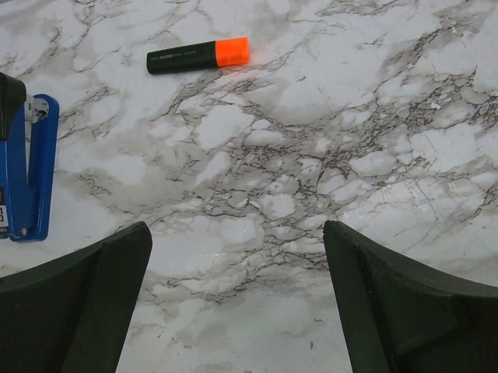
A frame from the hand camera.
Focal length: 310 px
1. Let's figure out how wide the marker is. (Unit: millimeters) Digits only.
24
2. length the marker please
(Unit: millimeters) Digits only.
105
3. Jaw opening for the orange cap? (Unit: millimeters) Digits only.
33
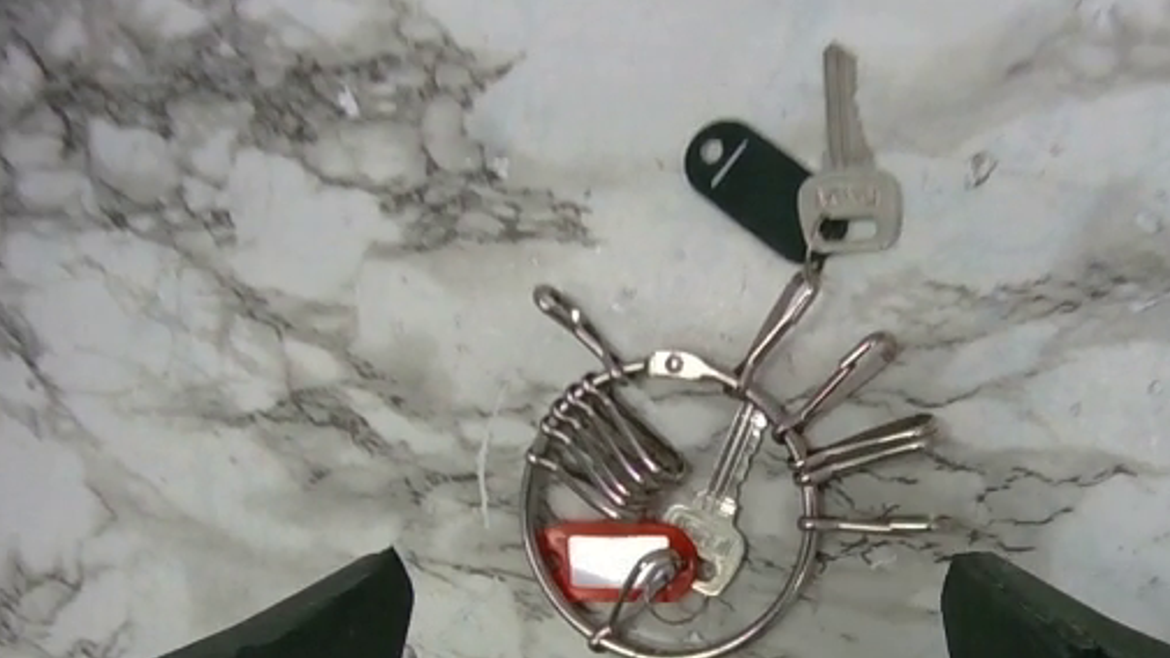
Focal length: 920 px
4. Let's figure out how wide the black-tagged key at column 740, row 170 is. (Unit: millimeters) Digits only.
21
